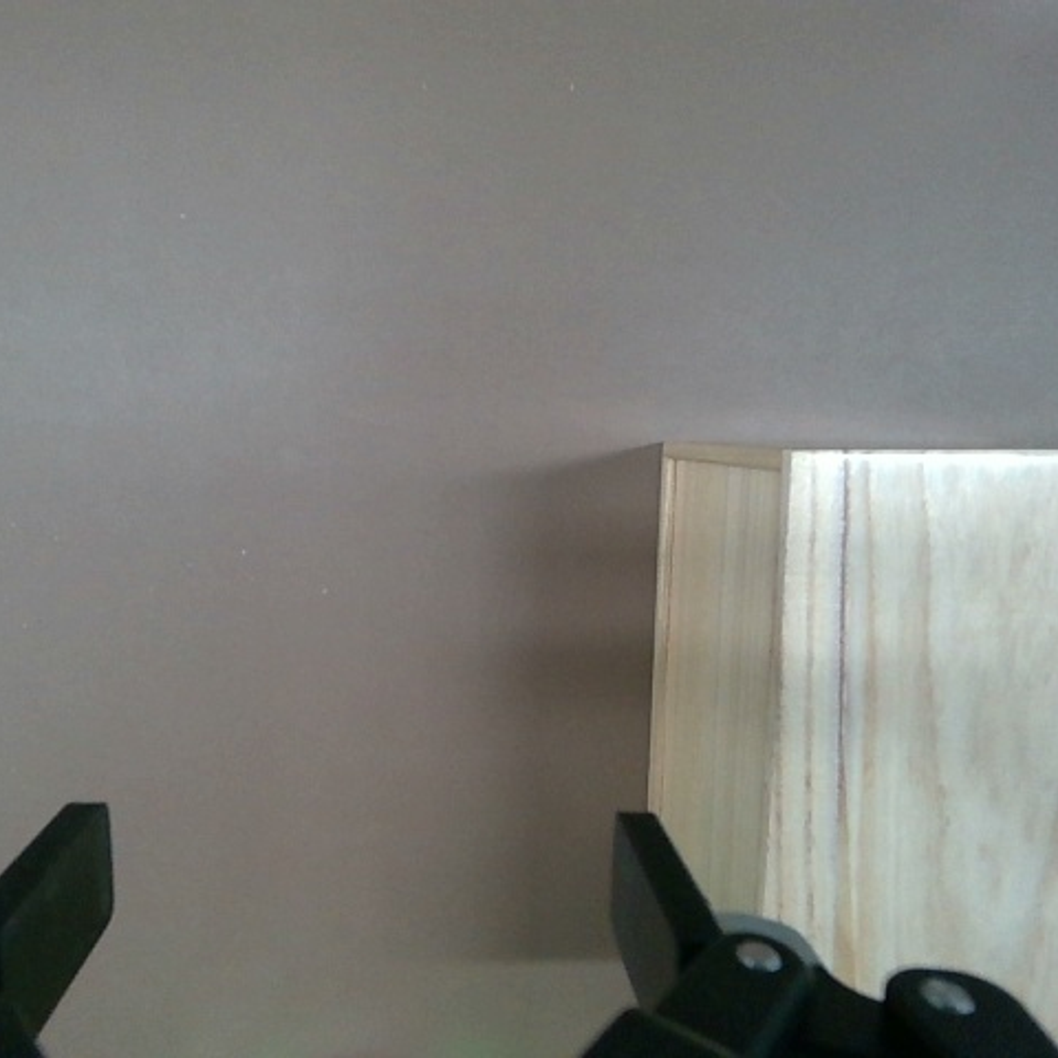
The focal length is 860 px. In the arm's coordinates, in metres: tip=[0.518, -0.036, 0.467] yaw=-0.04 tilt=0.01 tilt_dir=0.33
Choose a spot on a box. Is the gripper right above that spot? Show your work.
Box: pixel (895, 664)
Spot straight below the gripper: (397, 569)
Gap right in the picture ≈ 0.255 m
Gap up in the picture ≈ -0.030 m
Picture right, in the arm's axes = (cos(yaw), sin(yaw)) = (cos(-0.04), sin(-0.04)) = (0.999, -0.040)
Picture up, in the arm's axes = (-sin(yaw), cos(yaw)) = (0.040, 0.999)
Move = gap right * picture right + gap up * picture up = 0.255 * (0.999, -0.040) + (-0.030) * (0.040, 0.999) = (0.254, -0.040) m
New position = tip + move = (0.518, -0.036) + (0.254, -0.040) = (0.772, -0.076) m
Distance to move = sqrt(0.254^2 + (-0.040)^2) = 0.257 m
Lined up (within 0.02 m)? 0.257 >= 0.02, so no
